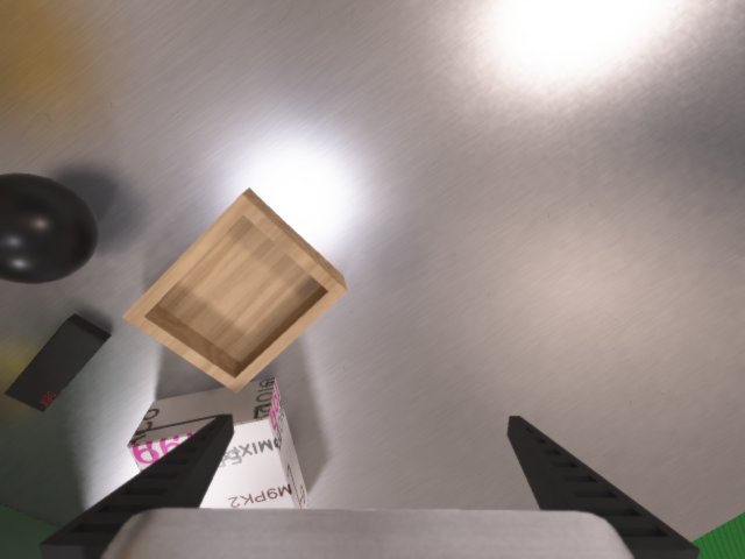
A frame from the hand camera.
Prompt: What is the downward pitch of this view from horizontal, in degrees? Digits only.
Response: 67

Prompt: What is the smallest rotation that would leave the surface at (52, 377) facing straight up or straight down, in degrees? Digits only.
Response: 0

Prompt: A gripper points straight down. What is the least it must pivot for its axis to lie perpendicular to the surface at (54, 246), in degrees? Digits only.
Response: 49

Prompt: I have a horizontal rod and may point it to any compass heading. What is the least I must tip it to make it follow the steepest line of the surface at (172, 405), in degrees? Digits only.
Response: 90

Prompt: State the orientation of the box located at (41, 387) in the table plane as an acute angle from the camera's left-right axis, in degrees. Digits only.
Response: 45

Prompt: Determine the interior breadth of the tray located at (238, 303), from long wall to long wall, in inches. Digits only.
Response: 2

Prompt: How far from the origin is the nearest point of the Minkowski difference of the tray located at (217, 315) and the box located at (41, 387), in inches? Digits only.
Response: 1

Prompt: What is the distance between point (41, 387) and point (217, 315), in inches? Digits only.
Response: 3

